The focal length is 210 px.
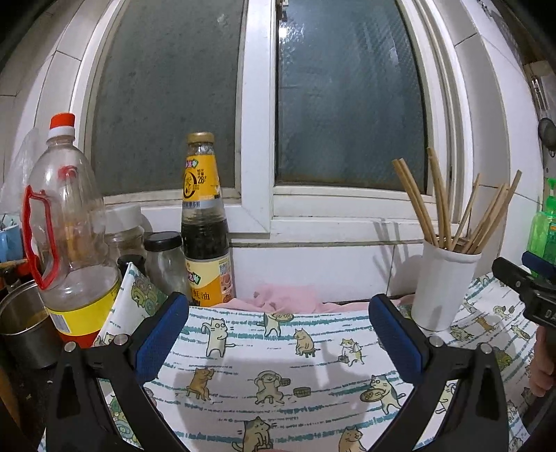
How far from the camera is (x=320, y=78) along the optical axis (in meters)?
0.321

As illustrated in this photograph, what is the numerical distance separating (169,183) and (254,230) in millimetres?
163

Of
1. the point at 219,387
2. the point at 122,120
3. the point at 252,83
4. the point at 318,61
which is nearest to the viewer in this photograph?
the point at 219,387

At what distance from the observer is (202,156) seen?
0.218 meters

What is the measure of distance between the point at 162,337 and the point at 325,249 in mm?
255

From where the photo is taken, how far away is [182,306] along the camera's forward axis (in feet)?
0.314

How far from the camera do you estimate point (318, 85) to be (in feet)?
1.064

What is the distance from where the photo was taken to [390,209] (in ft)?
1.174

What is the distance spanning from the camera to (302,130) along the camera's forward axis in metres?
0.349

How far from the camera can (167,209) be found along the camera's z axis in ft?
0.944

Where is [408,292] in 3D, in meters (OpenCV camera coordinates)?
(0.233, 0.107, 0.318)

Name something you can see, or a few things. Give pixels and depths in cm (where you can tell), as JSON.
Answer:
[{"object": "cat-print cloth", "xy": [278, 369], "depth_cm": 19.0}, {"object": "chopsticks", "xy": [441, 204], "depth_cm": 17.7}, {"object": "white cup", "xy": [445, 288], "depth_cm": 19.4}, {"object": "dark sauce bottle", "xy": [205, 226], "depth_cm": 23.0}, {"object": "near-empty oil bottle", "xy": [66, 222]}]

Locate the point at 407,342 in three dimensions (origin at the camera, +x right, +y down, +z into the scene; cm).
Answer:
(5.1, 4.3, 6.4)

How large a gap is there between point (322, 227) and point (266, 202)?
0.089m

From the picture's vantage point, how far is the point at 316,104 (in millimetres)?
336

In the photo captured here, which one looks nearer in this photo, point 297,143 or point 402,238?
point 402,238

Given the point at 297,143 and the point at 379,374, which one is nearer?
the point at 379,374

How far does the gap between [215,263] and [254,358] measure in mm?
117
